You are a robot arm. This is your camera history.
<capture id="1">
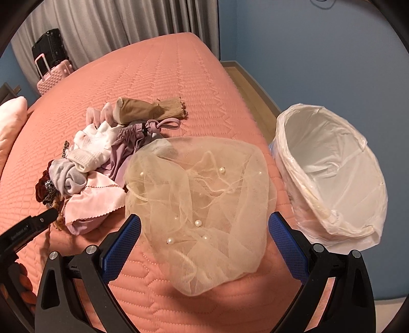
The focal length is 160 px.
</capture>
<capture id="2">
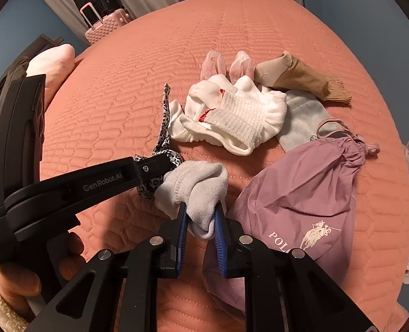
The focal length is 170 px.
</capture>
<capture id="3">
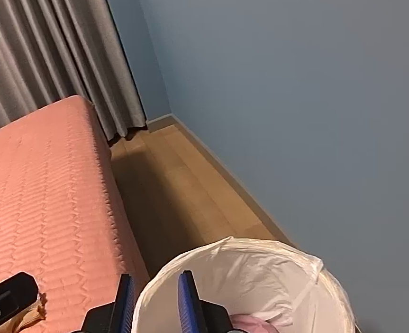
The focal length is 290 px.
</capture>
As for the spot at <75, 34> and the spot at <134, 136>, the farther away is the spot at <134, 136>.
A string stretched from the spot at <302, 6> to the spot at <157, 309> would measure 59 centimetres.
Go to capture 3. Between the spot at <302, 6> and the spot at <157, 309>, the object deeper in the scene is the spot at <302, 6>.
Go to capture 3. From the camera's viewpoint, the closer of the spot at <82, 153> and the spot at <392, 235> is the spot at <392, 235>.
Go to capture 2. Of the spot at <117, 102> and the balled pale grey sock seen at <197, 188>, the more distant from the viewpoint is the spot at <117, 102>.
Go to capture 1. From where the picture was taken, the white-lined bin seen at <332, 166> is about 29 centimetres away.
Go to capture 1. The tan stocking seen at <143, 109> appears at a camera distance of 21 centimetres.
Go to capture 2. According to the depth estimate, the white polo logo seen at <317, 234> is 10 centimetres from the camera.
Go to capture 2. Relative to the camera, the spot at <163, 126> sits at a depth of 17 centimetres.
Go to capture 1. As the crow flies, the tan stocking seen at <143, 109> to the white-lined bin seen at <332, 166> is 42 centimetres.
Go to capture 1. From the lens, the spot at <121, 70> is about 43 centimetres away.
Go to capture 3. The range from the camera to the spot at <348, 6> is 41 centimetres.
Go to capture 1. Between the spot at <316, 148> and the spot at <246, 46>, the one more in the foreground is the spot at <316, 148>.
